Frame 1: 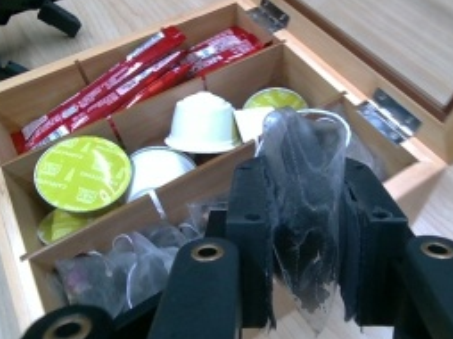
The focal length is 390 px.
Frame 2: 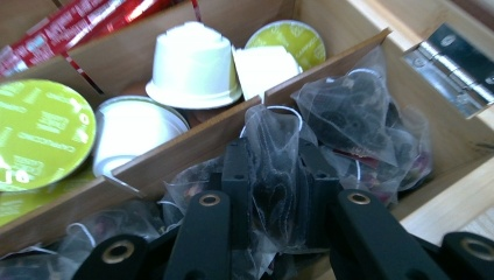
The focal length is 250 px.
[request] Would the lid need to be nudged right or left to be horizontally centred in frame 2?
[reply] right
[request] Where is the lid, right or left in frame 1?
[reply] right
